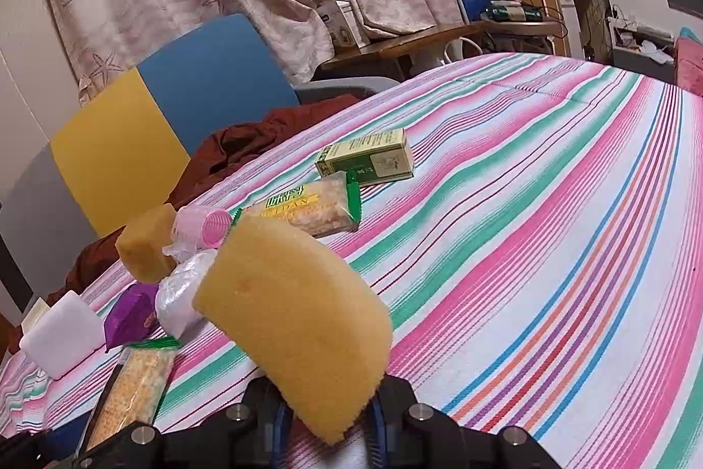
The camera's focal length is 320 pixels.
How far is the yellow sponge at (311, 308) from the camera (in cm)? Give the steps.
True size ≈ 3.4 cm
Opposite edges: (255, 362), (353, 269)
Size in the image = √((353 − 255)² + (362 − 269)²) = 135 px
Distance = focal length × true size ÷ size in the image = 320 × 3.4 ÷ 135 = 8.1 cm
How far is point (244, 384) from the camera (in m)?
0.146
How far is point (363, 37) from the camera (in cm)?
92.8
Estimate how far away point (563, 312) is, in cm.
10.2
